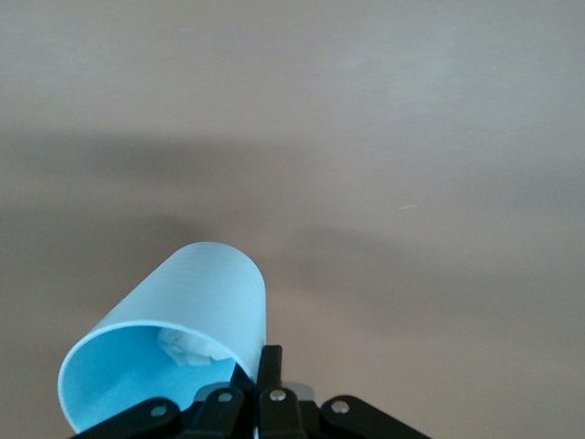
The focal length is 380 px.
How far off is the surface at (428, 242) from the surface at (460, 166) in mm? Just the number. 62
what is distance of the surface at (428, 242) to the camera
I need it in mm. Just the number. 296
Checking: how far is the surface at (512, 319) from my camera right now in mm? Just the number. 313
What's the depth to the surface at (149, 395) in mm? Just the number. 180
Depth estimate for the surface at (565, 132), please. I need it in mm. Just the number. 274
